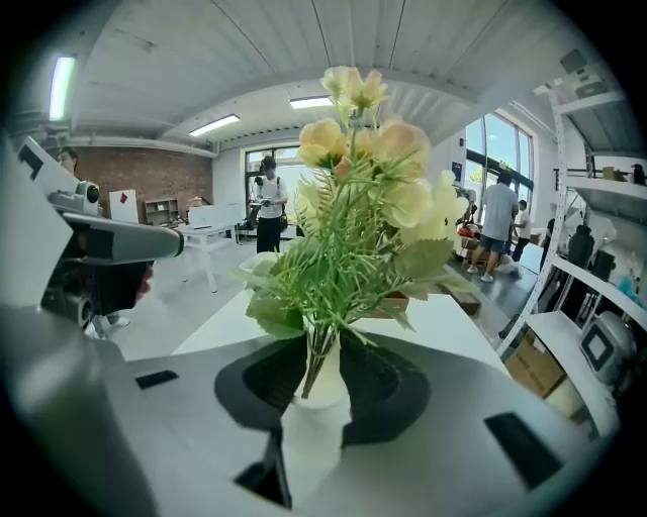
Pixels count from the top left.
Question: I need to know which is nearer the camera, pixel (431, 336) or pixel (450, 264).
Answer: pixel (431, 336)

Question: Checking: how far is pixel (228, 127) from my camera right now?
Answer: 2.53 m

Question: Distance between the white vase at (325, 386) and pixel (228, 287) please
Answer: 2.05 m

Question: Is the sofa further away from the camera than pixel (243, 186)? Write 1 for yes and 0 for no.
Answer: This image doesn't seem to have a sofa in it.

